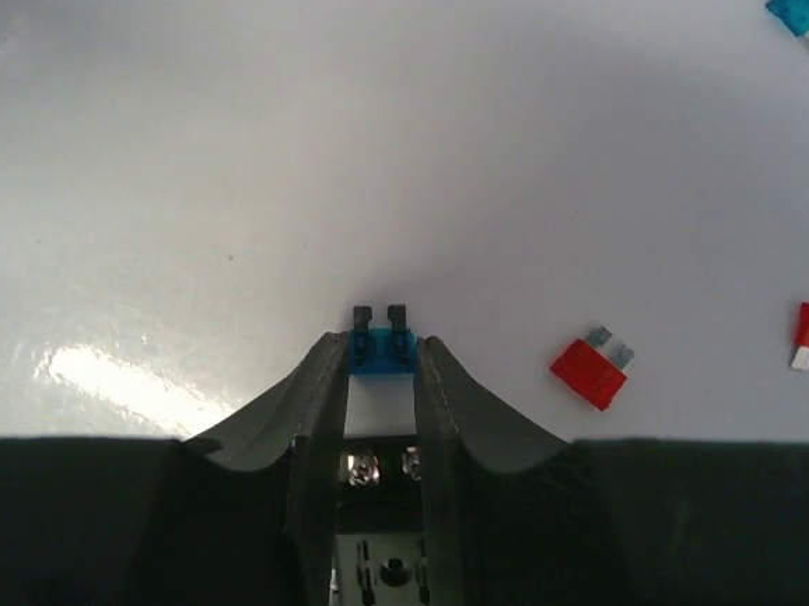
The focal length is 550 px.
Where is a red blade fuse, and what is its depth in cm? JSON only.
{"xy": [594, 375], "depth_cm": 15.2}
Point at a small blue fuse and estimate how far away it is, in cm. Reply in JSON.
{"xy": [802, 4], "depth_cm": 13.8}
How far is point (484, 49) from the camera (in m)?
0.143
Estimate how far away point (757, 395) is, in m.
0.155
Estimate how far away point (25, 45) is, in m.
0.144
